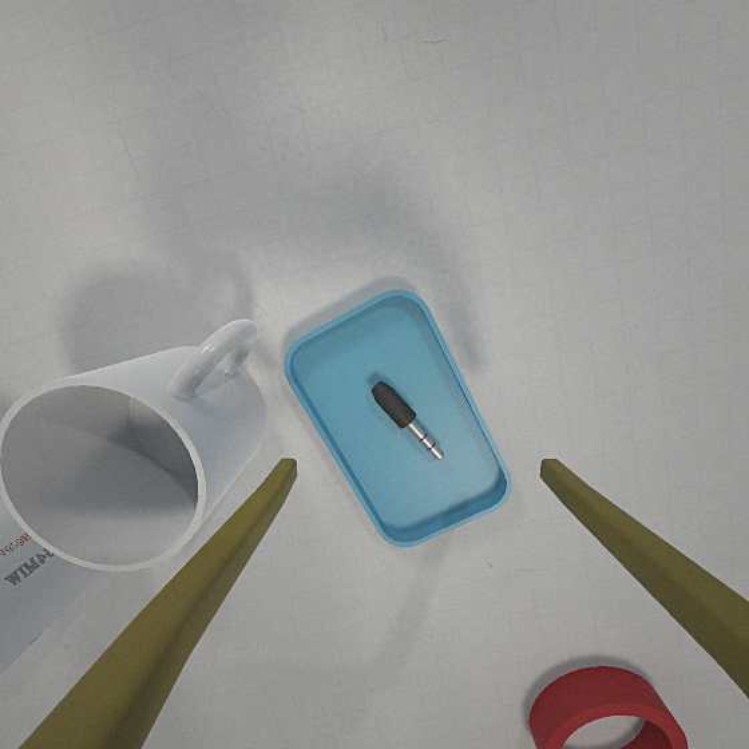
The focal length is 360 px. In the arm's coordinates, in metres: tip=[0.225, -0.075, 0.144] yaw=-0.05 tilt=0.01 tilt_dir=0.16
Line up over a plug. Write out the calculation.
Plug: pixel (403, 416)
Where the gripper would land: (408, 426)
Gap right in the picture ≈ -0.003 m
Gap up in the picture ≈ 0.007 m
Picture right, in the arm's axes = (cos(yaw), sin(yaw)) = (cos(-0.05), sin(-0.05)) = (0.999, -0.050)
Picture up, in the arm's axes = (-sin(yaw), cos(yaw)) = (0.050, 0.999)
Move = gap right * picture right + gap up * picture up = -0.003 * (0.999, -0.050) + 0.007 * (0.050, 0.999) = (-0.003, 0.007) m
Target = tip + move = (0.225, -0.075) + (-0.003, 0.007) = (0.222, -0.068) m
Distance to move = sqrt((-0.003)^2 + 0.007^2) = 0.008 m
Lined up to begin with (within 0.02 m)? 0.008 < 0.02, so yes
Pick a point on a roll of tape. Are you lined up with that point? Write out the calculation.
Roll of tape: pixel (601, 700)
Where the gripper would land: (408, 426)
Gap right in the picture ≈ 0.127 m
Gap up in the picture ≈ -0.190 m
Picture right, in the arm's axes = (cos(yaw), sin(yaw)) = (cos(-0.05), sin(-0.05)) = (0.999, -0.050)
Picture up, in the arm's axes = (-sin(yaw), cos(yaw)) = (0.050, 0.999)
Move = gap right * picture right + gap up * picture up = 0.127 * (0.999, -0.050) + (-0.190) * (0.050, 0.999) = (0.117, -0.196) m
Target = tip + move = (0.225, -0.075) + (0.117, -0.196) = (0.342, -0.271) m
Distance to move = sqrt(0.117^2 + (-0.196)^2) = 0.228 m
Lined up (within 0.02 m)? 0.228 >= 0.02, so no
